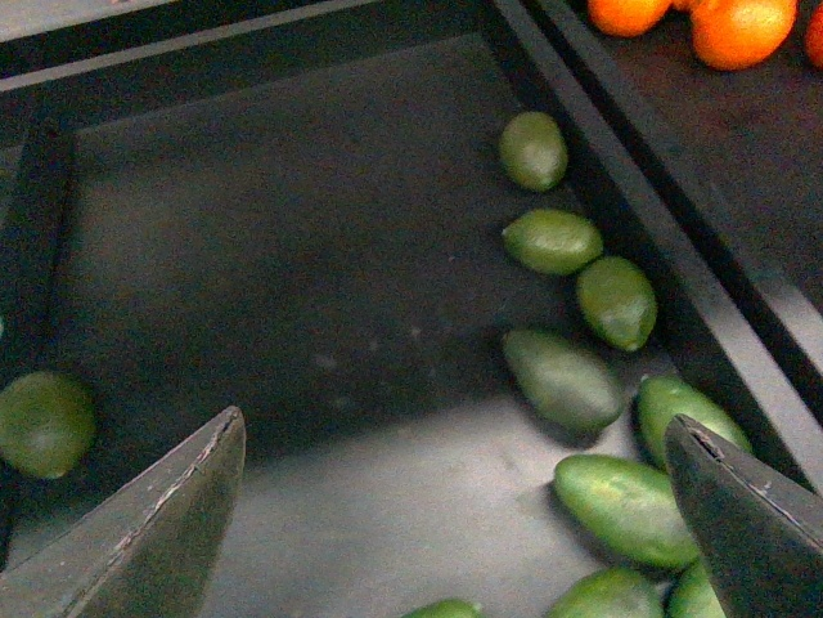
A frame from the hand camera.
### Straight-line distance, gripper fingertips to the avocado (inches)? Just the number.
10.5

